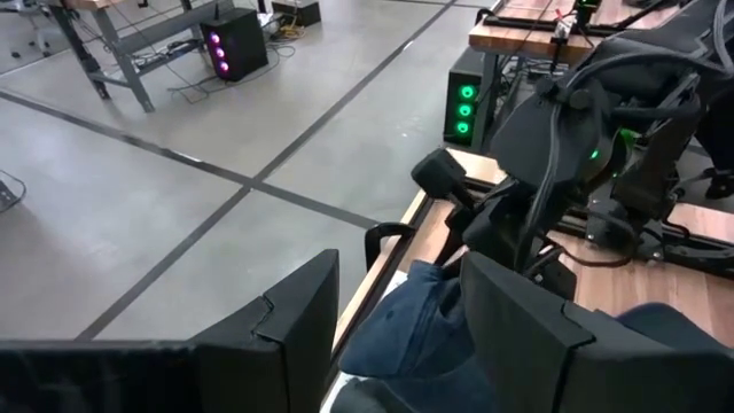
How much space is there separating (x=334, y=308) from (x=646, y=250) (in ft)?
2.525

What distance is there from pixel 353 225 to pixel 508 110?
1266 millimetres

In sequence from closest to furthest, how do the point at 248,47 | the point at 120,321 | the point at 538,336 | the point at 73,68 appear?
the point at 538,336, the point at 120,321, the point at 248,47, the point at 73,68

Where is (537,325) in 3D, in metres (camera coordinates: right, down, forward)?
(0.031, 0.021, 0.068)

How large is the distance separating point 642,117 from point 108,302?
204.2cm

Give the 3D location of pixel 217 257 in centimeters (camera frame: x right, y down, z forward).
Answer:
(-75.1, 23.7, 183.0)

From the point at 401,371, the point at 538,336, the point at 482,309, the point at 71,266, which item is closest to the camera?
the point at 538,336

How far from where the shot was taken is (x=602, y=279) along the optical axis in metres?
0.654

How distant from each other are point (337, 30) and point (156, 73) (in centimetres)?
183.0

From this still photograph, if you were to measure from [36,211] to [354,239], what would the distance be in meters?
1.911

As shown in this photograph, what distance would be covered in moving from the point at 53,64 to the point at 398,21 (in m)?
3.563

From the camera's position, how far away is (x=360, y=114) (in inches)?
107.58

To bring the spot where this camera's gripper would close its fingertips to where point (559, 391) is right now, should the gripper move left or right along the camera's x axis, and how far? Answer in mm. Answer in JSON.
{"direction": "right", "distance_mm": 22}

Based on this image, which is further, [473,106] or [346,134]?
[346,134]

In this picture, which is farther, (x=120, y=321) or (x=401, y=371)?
(x=120, y=321)

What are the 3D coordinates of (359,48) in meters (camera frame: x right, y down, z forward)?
(-0.095, -1.549, 3.568)

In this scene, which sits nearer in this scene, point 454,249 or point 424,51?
point 454,249

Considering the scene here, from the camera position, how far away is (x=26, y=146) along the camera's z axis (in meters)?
2.657

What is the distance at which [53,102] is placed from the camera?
10.255 ft

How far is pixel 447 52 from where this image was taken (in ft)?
11.334

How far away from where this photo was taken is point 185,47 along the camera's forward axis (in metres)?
3.116

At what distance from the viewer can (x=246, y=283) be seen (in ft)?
5.616

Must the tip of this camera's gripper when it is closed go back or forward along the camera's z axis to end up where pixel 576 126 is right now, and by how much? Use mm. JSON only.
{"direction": "forward", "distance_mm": 129}

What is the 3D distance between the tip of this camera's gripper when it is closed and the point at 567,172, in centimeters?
17.8

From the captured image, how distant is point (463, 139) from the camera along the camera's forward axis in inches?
89.75

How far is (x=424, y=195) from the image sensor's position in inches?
32.13

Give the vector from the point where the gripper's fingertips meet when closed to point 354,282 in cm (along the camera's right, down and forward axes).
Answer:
(-7.6, 31.3, 157.8)
